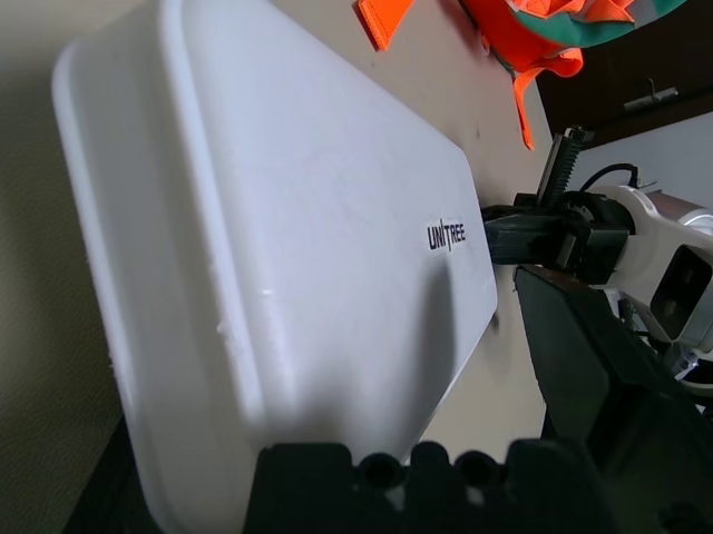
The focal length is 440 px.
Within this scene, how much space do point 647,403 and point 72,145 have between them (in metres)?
0.10

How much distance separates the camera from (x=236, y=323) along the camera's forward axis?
6.7 cm

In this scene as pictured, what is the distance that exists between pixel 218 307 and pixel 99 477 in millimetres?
34

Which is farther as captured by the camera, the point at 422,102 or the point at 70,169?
the point at 422,102

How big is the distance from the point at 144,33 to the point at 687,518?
0.11m

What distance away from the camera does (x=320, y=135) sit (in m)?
0.09

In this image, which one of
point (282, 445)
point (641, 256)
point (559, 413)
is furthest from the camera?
point (641, 256)

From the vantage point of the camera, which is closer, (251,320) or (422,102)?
(251,320)

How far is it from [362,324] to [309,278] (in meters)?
0.02

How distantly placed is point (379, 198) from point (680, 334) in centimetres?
19.4

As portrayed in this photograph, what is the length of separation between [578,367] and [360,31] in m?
0.19

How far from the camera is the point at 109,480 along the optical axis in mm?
68

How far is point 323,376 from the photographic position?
0.08 metres

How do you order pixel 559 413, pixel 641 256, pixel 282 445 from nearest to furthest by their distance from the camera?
pixel 282 445, pixel 559 413, pixel 641 256

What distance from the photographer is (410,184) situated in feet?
0.44

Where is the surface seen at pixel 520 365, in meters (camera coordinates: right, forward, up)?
(0.133, 0.358, -0.080)

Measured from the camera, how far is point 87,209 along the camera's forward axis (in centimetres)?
7.3

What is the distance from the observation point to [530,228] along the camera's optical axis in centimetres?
25.2

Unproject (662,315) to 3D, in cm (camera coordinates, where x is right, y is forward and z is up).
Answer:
(15.8, 22.7, -2.5)

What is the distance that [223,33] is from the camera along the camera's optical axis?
0.230 feet

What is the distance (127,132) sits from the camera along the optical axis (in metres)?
0.07

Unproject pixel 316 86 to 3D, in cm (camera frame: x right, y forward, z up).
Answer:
(-0.8, 9.4, 3.9)

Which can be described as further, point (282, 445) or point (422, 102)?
point (422, 102)
